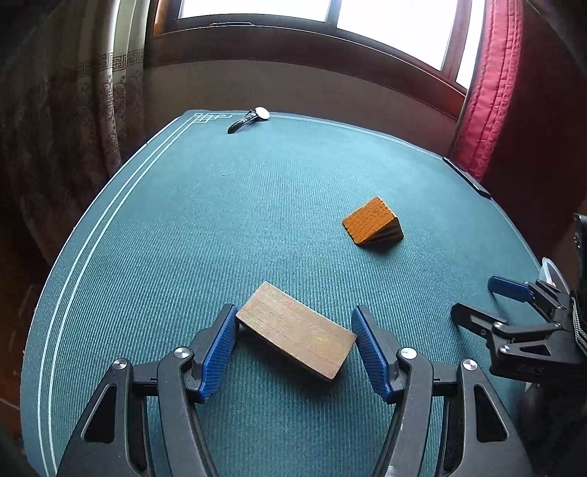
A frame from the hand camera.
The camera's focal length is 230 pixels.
### What's the z-distance of the brown wooden block located at (295,335) from the camera, in cm?
about 10.2 centimetres

### How far into the scene is the black remote located at (465,176), counting from the camera, in cm?
about 42.5 centimetres

### camera to the orange triangular wedge located at (371,225) distance pls
(in cm)
about 17.8 centimetres

### From the camera's point of view, is the spot at pixel (229,138) or the spot at pixel (334,117) farther away?
the spot at pixel (334,117)

